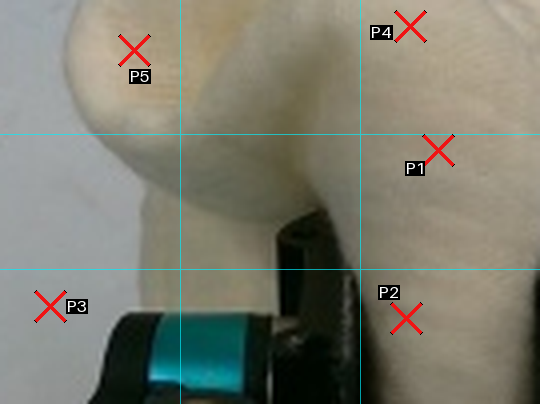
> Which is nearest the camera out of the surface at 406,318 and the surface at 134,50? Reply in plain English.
Going with the surface at 406,318.
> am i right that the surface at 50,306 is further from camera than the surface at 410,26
Yep
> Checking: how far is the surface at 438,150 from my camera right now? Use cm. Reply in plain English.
Estimated at 8.8 cm.
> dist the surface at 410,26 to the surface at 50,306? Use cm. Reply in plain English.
Estimated: 19.0 cm.
